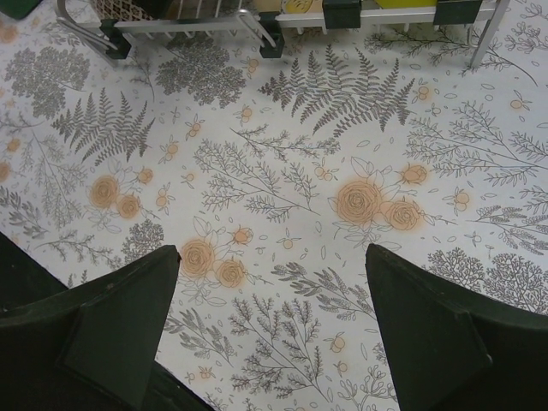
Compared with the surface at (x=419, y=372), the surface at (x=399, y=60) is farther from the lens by 236 millimeters.
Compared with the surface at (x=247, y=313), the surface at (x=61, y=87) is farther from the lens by 126 millimeters.
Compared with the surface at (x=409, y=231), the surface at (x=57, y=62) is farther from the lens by 162 millimeters.
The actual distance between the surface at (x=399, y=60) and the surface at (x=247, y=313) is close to 289 millimeters.
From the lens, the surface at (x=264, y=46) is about 311 millimeters away.
